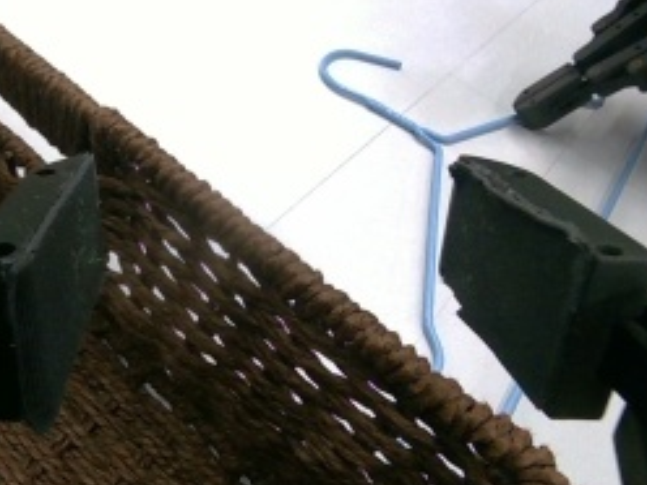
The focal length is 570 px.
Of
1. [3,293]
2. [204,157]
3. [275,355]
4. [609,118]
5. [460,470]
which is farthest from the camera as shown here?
[609,118]

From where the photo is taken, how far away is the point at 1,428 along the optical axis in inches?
7.71

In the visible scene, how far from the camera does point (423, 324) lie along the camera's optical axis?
0.925 ft

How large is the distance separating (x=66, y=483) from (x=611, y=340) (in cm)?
18.5

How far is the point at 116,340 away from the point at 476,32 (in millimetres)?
369

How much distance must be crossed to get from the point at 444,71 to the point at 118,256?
11.95 inches

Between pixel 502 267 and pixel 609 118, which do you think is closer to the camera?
pixel 502 267

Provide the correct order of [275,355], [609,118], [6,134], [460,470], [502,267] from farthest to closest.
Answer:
[609,118] > [6,134] > [275,355] > [460,470] > [502,267]

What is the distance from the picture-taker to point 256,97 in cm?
35.0

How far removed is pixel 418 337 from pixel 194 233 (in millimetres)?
154

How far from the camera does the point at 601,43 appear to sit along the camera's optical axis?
1.214 feet

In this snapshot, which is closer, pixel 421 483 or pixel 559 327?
pixel 559 327

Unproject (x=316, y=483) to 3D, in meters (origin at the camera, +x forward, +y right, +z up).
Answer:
(0.174, -0.002, -0.074)

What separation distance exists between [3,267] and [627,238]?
0.09 metres

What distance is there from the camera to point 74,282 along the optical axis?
0.297 feet

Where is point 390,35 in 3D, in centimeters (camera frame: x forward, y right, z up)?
(42.9, 4.7, 15.3)

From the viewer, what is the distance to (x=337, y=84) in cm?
37.5

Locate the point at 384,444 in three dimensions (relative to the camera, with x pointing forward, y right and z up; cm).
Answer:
(14.3, 1.5, -5.0)

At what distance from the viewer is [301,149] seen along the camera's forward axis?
0.33 meters

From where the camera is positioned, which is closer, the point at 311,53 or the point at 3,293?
the point at 3,293

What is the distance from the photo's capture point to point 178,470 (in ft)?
0.68

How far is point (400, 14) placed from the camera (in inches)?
17.68

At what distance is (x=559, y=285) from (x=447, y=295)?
8.33 inches
